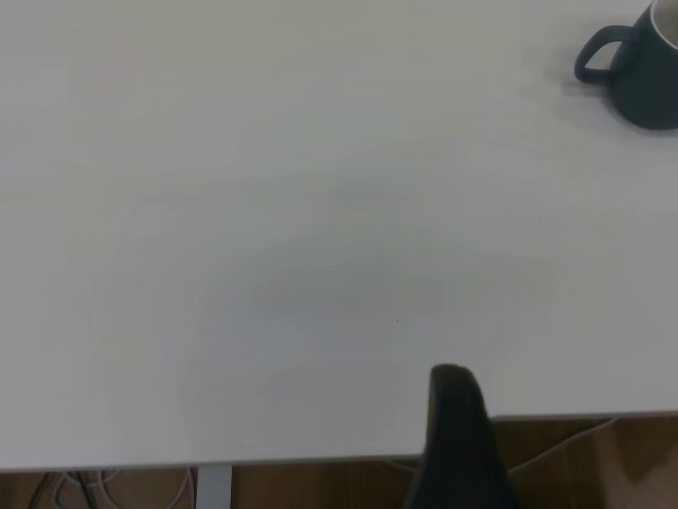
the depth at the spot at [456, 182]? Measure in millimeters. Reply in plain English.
The distance between the lens and the spot at [456, 182] is 538 mm.
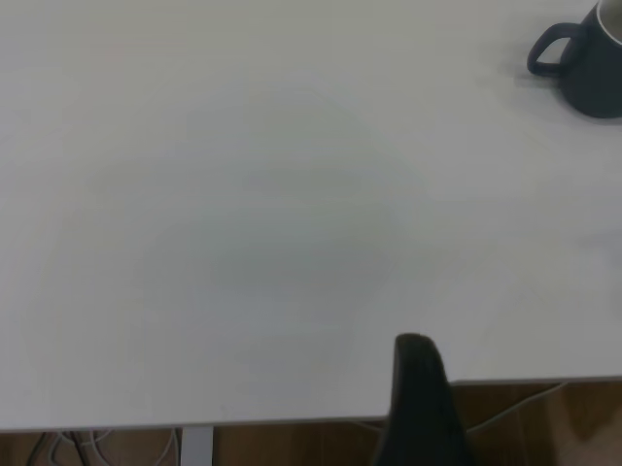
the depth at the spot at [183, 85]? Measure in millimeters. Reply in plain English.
The distance between the lens and the spot at [183, 85] is 571 mm.
